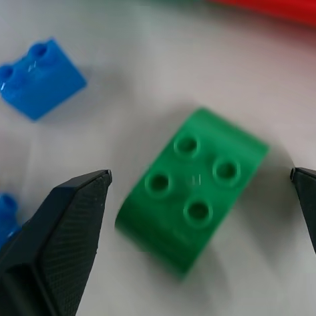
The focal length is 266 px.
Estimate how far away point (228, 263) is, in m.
0.105
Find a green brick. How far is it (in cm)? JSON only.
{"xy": [193, 189], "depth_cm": 9.2}
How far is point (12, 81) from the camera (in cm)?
11.8
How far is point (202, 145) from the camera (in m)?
0.098
